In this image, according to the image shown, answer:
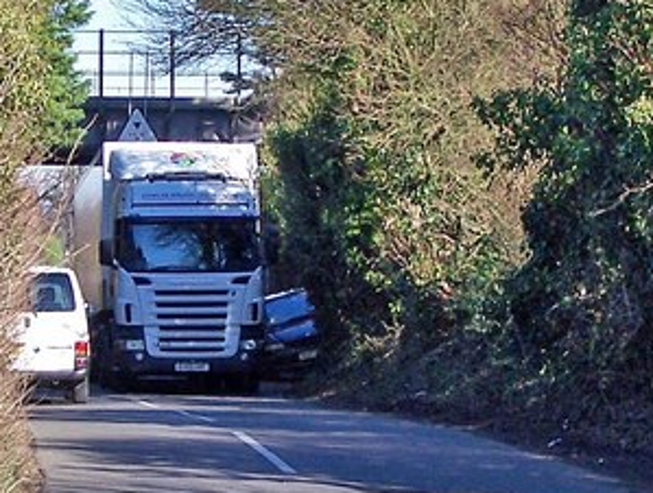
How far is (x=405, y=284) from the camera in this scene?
32.4 meters

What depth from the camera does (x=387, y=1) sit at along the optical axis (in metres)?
31.1

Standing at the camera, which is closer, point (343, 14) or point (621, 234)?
point (621, 234)

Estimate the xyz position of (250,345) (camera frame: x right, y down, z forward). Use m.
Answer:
(-1.43, 1.85, 35.52)

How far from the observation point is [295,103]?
38.5 metres

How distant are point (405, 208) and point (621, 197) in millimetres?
10943

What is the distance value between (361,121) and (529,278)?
316 inches

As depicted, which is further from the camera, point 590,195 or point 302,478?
point 590,195

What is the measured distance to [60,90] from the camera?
2174 cm

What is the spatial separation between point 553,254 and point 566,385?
1.75 metres

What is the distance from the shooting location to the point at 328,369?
36859 mm

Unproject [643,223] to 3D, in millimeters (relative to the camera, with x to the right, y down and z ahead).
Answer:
(3417, -250, 20613)

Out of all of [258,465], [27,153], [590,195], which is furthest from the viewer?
[590,195]

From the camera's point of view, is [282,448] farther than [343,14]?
No

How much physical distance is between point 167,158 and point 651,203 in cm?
1619

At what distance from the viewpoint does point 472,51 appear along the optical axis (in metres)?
31.0

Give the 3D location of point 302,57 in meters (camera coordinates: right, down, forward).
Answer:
(-0.42, -3.33, 33.45)

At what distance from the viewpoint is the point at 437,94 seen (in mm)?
30854

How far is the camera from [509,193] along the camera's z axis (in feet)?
99.9

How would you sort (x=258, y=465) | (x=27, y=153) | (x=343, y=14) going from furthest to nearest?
(x=343, y=14) > (x=258, y=465) > (x=27, y=153)

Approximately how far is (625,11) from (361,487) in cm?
654

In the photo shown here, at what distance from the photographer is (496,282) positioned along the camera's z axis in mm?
27708

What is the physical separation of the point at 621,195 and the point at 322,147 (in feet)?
48.7
